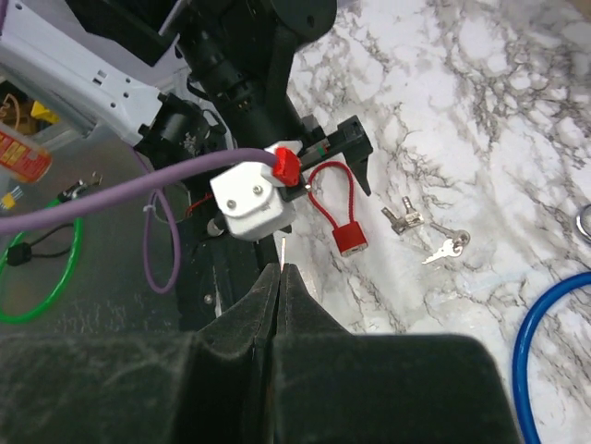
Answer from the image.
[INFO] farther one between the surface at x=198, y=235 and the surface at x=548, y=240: the surface at x=198, y=235
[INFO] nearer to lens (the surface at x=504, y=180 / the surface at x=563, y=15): the surface at x=504, y=180
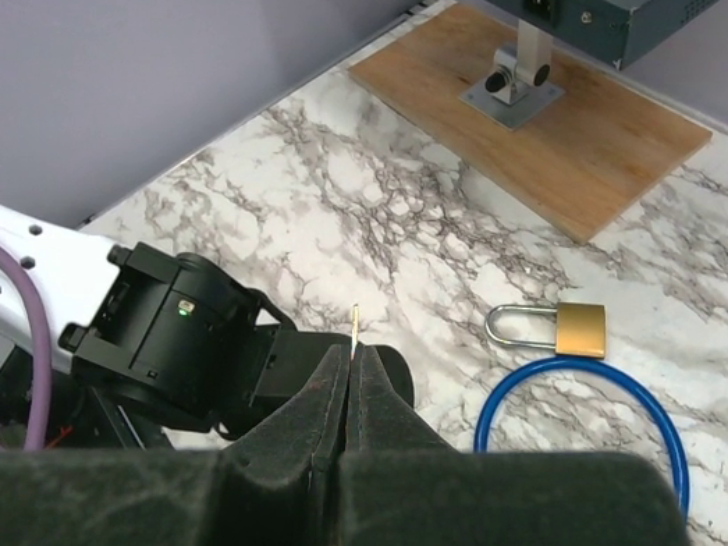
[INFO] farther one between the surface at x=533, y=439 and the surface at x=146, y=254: the surface at x=533, y=439
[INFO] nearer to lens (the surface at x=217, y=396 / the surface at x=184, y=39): the surface at x=217, y=396
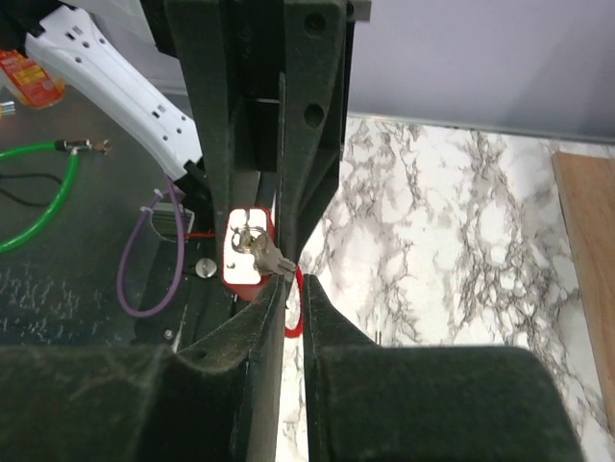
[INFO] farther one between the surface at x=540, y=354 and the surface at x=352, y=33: the surface at x=540, y=354
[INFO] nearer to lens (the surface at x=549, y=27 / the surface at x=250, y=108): the surface at x=250, y=108
